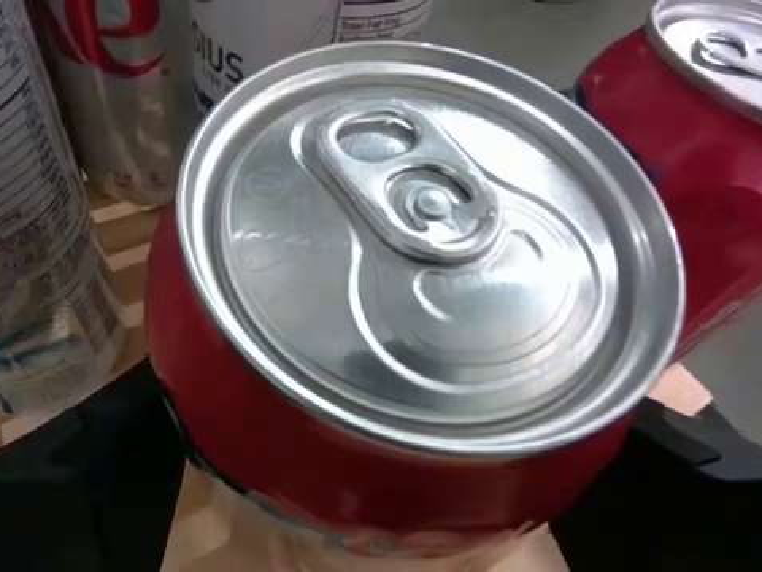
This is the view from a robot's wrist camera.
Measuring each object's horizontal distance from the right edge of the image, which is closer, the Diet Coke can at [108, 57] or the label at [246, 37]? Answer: the label
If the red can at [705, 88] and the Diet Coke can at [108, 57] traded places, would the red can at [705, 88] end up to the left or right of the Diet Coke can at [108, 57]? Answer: left
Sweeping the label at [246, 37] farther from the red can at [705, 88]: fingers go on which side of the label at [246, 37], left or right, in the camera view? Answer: right
